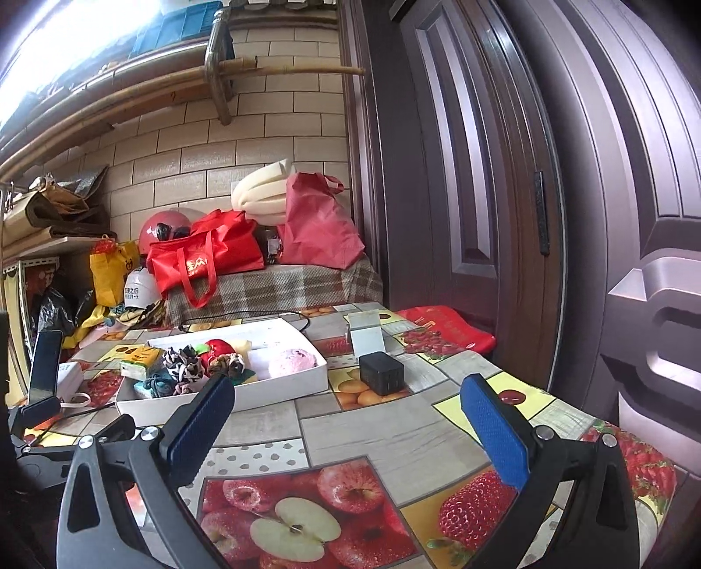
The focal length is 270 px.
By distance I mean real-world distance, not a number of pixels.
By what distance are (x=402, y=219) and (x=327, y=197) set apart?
0.267 m

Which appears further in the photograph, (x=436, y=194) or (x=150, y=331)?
(x=436, y=194)

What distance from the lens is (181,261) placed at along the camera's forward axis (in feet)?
2.439

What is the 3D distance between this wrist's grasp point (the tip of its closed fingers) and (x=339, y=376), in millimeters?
286

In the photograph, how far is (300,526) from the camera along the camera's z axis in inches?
5.85

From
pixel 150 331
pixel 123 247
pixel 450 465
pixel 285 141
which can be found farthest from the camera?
pixel 285 141

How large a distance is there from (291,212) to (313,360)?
0.578 metres

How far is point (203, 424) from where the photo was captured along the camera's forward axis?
76 mm

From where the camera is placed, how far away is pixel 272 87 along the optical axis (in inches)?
39.71

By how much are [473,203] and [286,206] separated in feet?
1.904

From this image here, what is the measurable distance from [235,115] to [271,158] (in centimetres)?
31.3

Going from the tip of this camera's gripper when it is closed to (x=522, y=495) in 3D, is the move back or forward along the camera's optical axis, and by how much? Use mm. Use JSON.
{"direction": "back", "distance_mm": 88}

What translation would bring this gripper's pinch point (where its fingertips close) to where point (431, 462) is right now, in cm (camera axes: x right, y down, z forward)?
(7.6, 11.6, 7.7)

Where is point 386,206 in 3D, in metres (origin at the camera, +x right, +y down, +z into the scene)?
(0.131, -0.304, 0.868)

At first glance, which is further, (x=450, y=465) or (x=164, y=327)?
(x=164, y=327)

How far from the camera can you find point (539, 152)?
32.3 cm

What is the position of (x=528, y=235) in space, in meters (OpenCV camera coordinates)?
(0.316, -0.107, 0.387)

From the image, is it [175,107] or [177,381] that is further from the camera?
[175,107]

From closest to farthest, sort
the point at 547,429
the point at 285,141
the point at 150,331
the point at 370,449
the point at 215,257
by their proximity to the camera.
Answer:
1. the point at 547,429
2. the point at 370,449
3. the point at 150,331
4. the point at 215,257
5. the point at 285,141

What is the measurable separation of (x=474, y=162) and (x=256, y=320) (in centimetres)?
76.0

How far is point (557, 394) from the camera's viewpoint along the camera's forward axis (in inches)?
14.71

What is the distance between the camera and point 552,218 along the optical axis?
0.333m

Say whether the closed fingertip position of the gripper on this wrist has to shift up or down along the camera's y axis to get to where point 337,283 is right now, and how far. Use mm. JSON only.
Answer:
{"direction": "up", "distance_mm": 79}

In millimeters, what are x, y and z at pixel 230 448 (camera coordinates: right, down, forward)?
(-126, 163, 238)

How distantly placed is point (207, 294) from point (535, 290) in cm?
83.5

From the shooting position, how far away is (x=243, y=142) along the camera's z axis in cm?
103.3

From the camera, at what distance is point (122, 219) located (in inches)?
36.04
